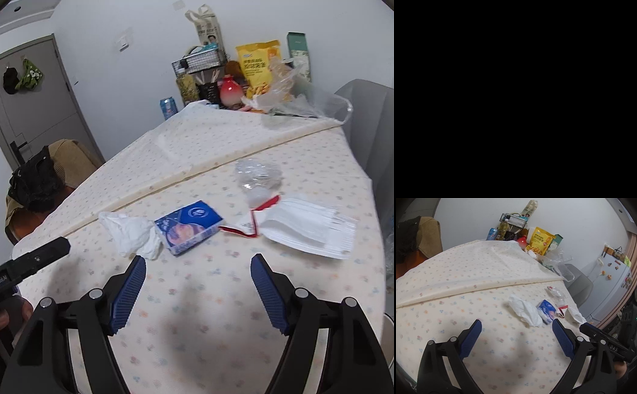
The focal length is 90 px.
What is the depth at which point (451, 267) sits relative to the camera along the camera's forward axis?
22.0cm

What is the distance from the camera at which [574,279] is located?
80.2 cm

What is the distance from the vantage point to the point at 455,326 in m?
0.13

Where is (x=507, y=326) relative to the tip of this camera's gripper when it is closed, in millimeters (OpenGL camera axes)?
(-17, -30, -48)

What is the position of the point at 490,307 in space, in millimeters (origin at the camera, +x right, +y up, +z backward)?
(-56, -28, -194)

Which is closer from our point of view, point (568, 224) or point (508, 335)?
point (508, 335)

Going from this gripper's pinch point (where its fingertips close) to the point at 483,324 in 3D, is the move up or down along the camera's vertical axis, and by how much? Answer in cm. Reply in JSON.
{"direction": "down", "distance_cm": 2.0}

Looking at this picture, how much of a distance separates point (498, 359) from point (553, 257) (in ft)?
1.88

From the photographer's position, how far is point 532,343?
0.17 meters

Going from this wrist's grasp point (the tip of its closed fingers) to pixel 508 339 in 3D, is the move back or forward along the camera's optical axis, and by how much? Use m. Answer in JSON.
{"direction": "forward", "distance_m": 0.027}

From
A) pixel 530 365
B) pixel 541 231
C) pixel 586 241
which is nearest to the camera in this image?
pixel 530 365

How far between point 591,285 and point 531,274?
656 mm

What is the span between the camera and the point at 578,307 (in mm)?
662

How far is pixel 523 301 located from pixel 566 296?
0.38 meters

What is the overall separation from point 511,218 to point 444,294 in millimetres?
912

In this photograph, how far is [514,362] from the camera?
12.6 centimetres

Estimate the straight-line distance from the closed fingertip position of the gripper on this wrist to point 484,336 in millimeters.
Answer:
67

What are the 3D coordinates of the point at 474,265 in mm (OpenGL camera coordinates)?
(-144, 100, -281)

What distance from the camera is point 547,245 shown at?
0.76 metres

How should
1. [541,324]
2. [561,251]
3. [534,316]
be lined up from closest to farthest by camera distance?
[534,316] → [541,324] → [561,251]

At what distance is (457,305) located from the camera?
0.16m

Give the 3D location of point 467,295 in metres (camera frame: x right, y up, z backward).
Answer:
(-0.109, -0.001, -0.187)

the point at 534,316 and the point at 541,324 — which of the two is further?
the point at 541,324

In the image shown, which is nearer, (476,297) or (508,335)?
(508,335)

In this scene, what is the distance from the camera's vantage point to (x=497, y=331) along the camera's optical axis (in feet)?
0.53

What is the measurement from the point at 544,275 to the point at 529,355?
16.29 inches

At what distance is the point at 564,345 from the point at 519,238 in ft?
3.08
